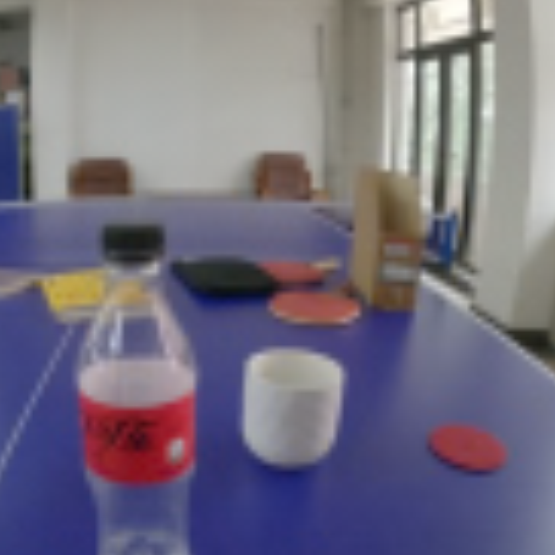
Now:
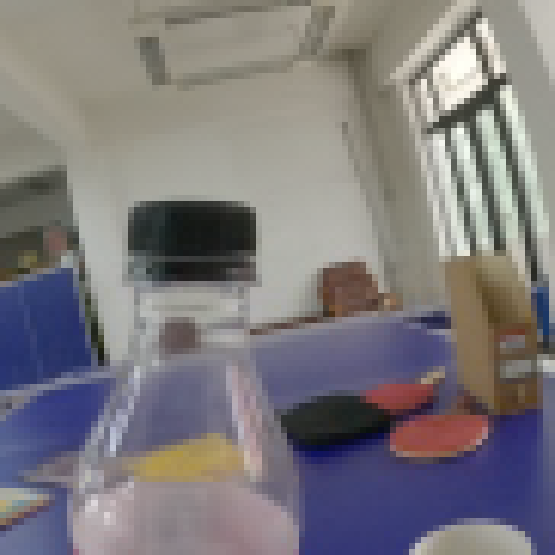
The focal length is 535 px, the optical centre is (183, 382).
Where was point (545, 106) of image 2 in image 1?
[519, 71]
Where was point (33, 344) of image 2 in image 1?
out of view
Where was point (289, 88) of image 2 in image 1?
out of view
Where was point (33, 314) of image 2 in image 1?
out of view
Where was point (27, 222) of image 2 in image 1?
out of view
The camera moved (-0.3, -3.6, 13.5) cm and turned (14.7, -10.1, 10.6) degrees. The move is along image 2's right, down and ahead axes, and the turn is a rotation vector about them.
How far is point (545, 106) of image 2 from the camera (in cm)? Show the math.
Match in image 1: (519, 71)
Lens distortion: too large to triangulate
Estimated depth ≈ 226.9 cm
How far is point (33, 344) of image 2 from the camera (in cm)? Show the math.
Match in image 1: out of view, so can't triangulate
Estimated depth ≈ 656.3 cm
